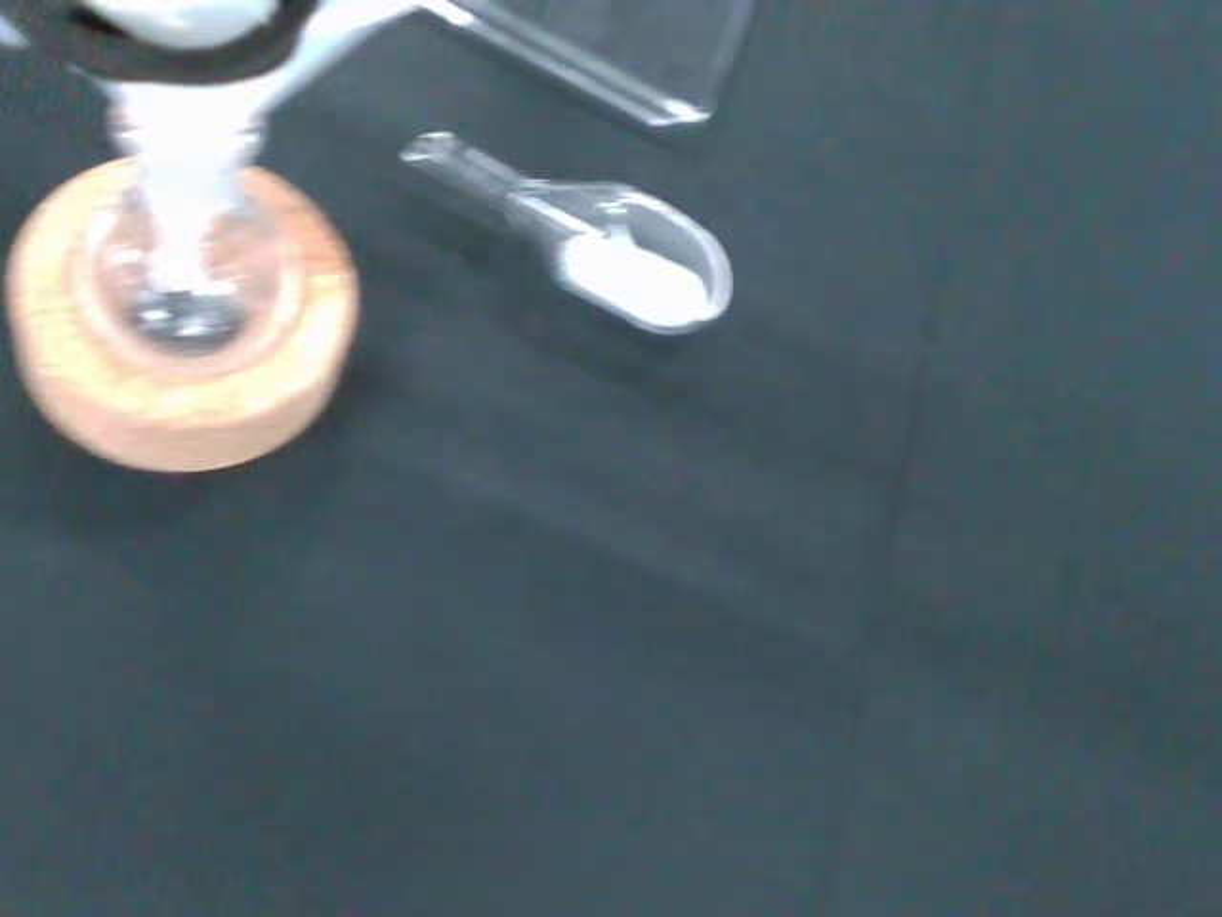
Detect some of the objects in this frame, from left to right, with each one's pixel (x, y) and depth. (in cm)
1. round wooden stand: [165, 417], 27.9 cm
2. glass flask: [182, 268], 27.7 cm
3. clear plastic scoop: [623, 251], 36.7 cm
4. clear plastic tray: [663, 63], 41.7 cm

